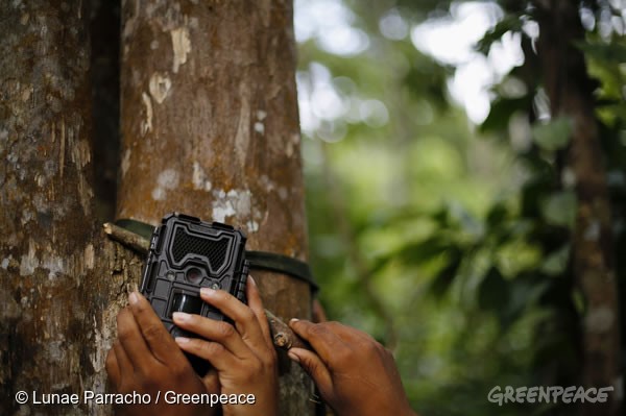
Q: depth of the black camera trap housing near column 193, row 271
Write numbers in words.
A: eight hundred sixty-five millimetres
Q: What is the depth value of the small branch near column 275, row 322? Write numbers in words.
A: eight hundred eighty-four millimetres
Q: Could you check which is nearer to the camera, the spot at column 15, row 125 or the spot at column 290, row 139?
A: the spot at column 15, row 125
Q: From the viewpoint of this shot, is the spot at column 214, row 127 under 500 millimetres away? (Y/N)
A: N
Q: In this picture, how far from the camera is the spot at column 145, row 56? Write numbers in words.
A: nine hundred seventy-two millimetres
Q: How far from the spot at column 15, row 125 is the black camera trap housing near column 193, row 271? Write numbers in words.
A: two hundred sixteen millimetres
